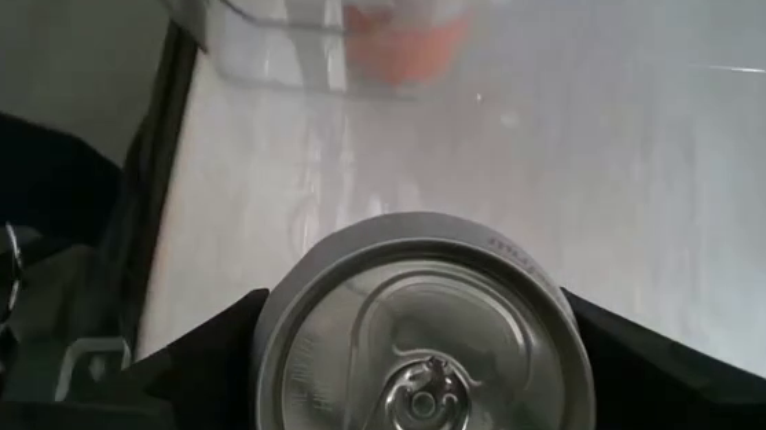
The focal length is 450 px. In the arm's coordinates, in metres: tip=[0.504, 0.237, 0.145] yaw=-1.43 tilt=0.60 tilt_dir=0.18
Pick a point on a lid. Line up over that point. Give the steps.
Lid: at (425, 355)
Spot straight below the gripper: (407, 311)
Offset right in the image ≈ 0.002 m
Offset up in the image ≈ -0.009 m
Image right, in the arm's axes = (cos(yaw), sin(yaw)) = (cos(-1.43), sin(-1.43)) = (0.140, -0.990)
Image up, in the arm's axes = (-sin(yaw), cos(yaw)) = (0.990, 0.140)
Move = offset right · image right + offset up · image up = 0.002 · (0.140, -0.990) + (-0.009) · (0.990, 0.140) = (-0.009, -0.003) m
New position = tip + move = (0.504, 0.237) + (-0.009, -0.003) = (0.495, 0.234) m
Length of the move = √((-0.009)² + (-0.003)²) = 0.009 m
Lined up before the move (within 0.02 m)? 0.009 < 0.02, so yes
